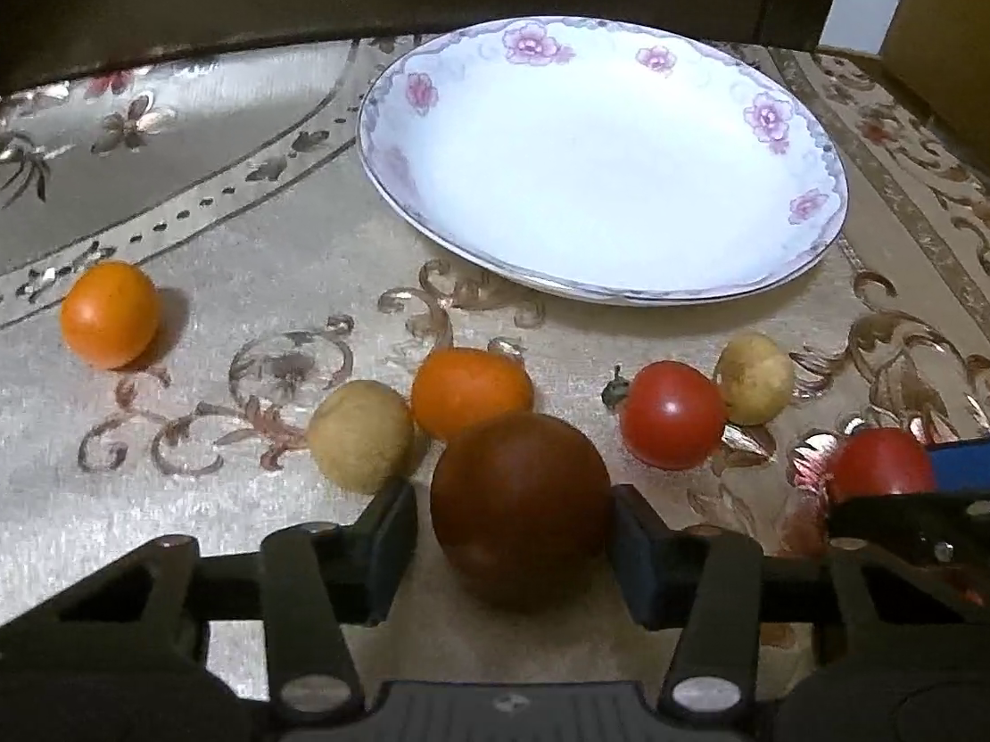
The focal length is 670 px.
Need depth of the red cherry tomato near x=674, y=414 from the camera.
16.7 centimetres from the camera.
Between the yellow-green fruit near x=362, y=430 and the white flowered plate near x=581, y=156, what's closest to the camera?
It looks like the yellow-green fruit is nearer.
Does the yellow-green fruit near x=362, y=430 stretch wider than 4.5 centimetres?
No
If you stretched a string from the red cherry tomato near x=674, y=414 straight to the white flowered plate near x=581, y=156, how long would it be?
My estimate is 13.1 centimetres.
